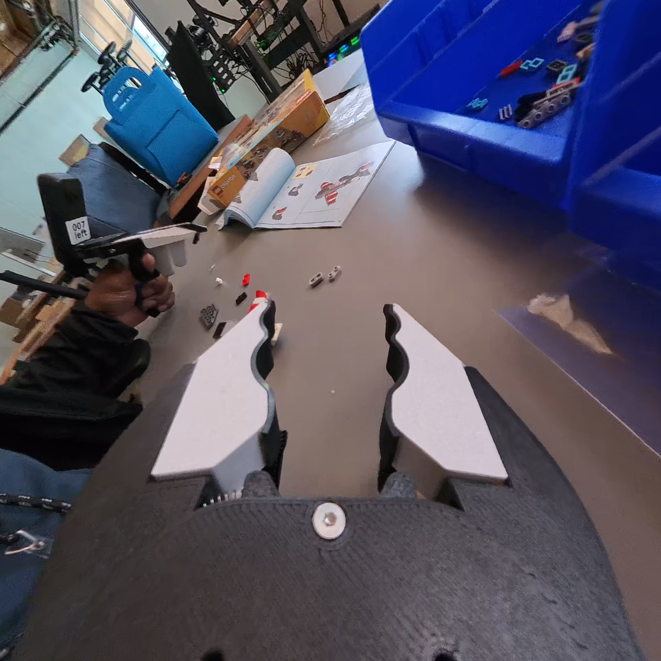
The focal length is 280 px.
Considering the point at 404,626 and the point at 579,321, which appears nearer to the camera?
the point at 404,626

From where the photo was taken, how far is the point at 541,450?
6.8 cm

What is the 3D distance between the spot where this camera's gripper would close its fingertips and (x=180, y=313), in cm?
36.8

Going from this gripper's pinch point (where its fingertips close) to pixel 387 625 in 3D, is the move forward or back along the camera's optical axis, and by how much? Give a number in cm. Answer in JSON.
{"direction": "back", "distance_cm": 11.3}

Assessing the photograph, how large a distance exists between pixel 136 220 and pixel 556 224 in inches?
47.74

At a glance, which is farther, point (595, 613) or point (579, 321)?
point (579, 321)

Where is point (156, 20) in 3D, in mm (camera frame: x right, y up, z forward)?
(-1976, 3517, 3149)

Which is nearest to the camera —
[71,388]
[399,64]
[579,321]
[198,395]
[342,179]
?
[198,395]

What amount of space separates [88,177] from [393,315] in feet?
4.253

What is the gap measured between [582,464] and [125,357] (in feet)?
1.717

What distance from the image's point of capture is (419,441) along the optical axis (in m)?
0.069

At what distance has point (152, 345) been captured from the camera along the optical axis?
438 millimetres

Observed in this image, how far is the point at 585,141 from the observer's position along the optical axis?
0.100 meters

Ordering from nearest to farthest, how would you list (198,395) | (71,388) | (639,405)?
(198,395) → (639,405) → (71,388)

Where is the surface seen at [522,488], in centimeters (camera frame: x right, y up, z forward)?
(4.2, -3.4, 6.0)

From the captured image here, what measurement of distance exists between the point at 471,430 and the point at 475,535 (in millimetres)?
27

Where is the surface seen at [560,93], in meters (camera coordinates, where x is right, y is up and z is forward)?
(0.165, 0.169, 0.199)

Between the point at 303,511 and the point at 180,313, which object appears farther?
the point at 180,313

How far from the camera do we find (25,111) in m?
4.465

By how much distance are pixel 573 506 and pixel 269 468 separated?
0.565 ft

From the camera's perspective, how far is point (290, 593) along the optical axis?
0.042m

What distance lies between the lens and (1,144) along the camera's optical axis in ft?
14.284

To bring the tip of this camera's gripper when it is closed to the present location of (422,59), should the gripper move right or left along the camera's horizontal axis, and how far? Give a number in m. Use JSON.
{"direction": "right", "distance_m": 0.082}

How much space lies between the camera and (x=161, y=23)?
320.4 cm

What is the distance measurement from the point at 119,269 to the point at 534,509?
0.482 meters

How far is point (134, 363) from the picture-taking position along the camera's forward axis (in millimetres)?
402

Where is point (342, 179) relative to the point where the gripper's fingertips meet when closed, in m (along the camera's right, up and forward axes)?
(0.016, 0.170, 0.187)
